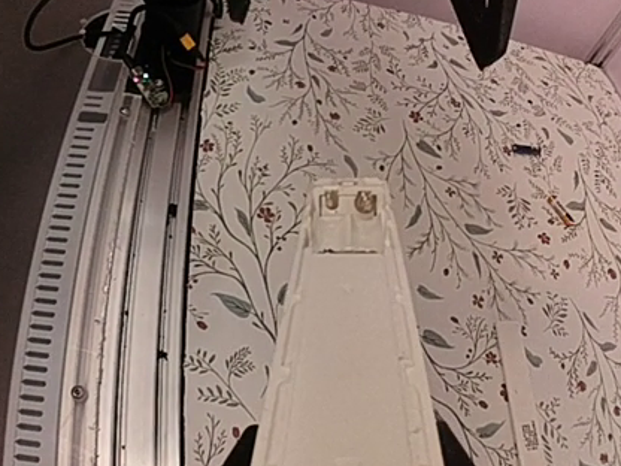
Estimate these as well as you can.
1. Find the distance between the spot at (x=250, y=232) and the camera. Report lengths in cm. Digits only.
44.4
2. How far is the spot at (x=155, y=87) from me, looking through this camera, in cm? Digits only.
48.2
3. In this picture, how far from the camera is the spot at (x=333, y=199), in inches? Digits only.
6.6
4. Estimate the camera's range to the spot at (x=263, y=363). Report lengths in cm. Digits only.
38.5
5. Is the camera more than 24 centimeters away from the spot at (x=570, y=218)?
yes
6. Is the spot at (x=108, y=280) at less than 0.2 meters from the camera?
no
